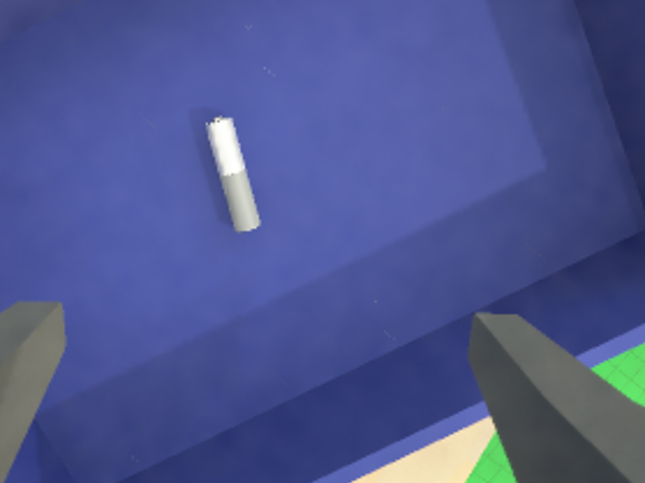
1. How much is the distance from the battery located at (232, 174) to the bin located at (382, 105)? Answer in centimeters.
6.6
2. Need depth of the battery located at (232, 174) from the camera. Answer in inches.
10.4
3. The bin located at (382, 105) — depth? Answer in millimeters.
277
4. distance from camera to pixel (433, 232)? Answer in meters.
0.293
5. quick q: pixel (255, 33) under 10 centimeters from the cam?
no
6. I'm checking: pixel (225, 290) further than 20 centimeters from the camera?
yes
